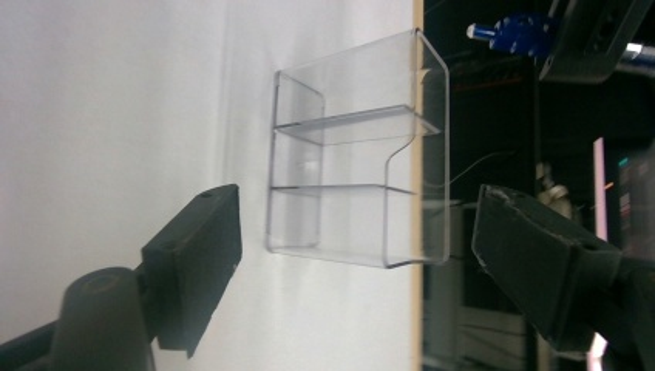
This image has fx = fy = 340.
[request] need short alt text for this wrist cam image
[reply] Clear plastic organizer between black gripper fingers
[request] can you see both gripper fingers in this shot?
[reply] Yes, there's a black finger on the left and another on the right.
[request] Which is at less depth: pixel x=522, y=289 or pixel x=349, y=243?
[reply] Pixel x=522, y=289.
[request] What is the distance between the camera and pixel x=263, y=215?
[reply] Roughly 222 millimetres.
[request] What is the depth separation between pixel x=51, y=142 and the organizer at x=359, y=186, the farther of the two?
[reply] Roughly 49 millimetres.
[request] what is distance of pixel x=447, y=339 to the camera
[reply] Roughly 1575 millimetres.
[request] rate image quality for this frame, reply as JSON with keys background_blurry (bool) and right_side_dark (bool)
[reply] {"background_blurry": true, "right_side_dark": true}
